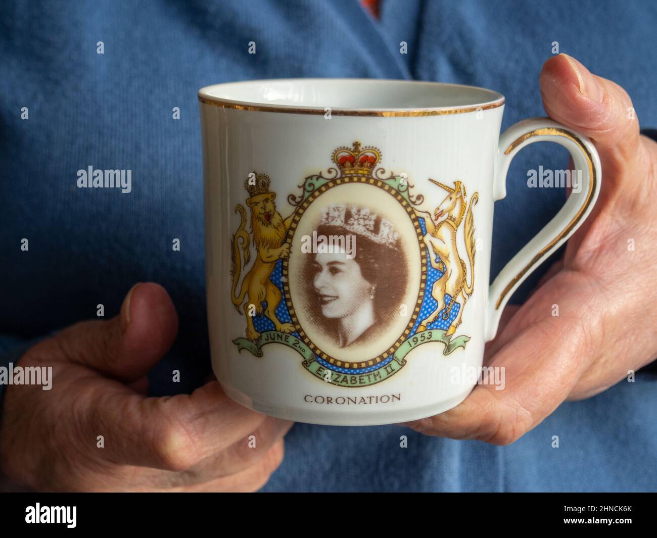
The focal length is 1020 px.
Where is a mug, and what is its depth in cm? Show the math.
Location: (363, 240)
Edge pixels: (238, 400), (484, 89)
Size in pixels = sqrt((484 - 238)^2 + (400 - 89)^2) = 397 px
Physical size ≈ 10.4 cm
Depth = focal length * physical size / size in pixels = 1020 * 10.4 / 397 = 26.7 cm
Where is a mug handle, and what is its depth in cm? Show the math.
Location: (559, 220)
Edge pixels: (492, 338), (565, 127)
Size in pixels = sqrt((565 - 492)^2 + (338 - 127)^2) = 223 px
Physical size ≈ 6.3 cm
Depth = focal length * physical size / size in pixels = 1020 * 6.3 / 223 = 28.8 cm
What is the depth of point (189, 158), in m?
0.35
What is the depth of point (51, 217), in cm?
34.2
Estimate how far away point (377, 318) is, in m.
0.26
